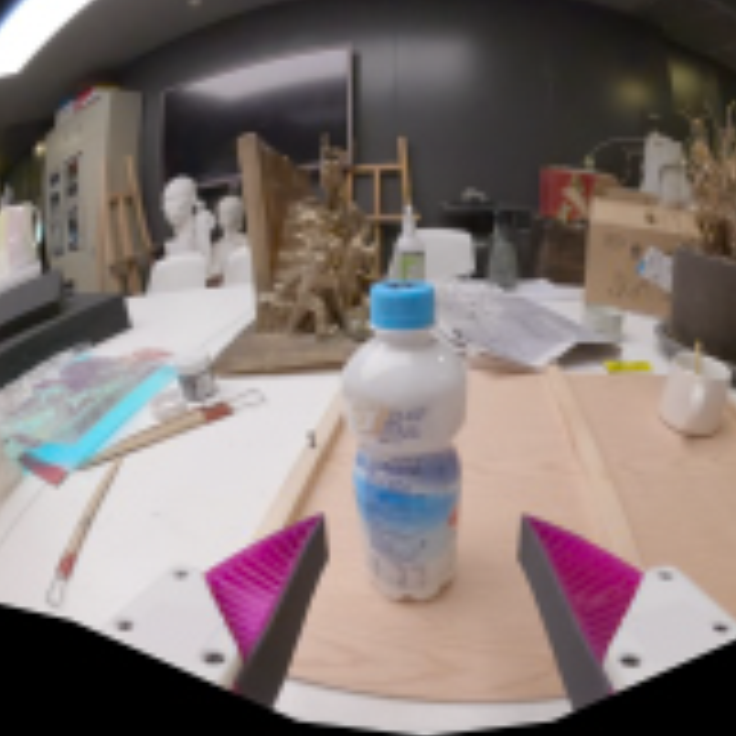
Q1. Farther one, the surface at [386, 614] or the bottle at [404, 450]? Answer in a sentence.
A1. Of the pair the surface at [386, 614] and the bottle at [404, 450], the one farther out is the surface at [386, 614].

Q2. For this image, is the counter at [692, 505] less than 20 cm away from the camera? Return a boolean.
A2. False

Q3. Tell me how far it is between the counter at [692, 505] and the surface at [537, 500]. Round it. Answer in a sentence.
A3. Measured point to point, the counter at [692, 505] and the surface at [537, 500] are 16 cm apart.

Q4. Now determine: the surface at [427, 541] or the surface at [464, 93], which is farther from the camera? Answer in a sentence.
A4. Of the surface at [427, 541] and the surface at [464, 93], the more distant from the viewpoint is the surface at [464, 93].

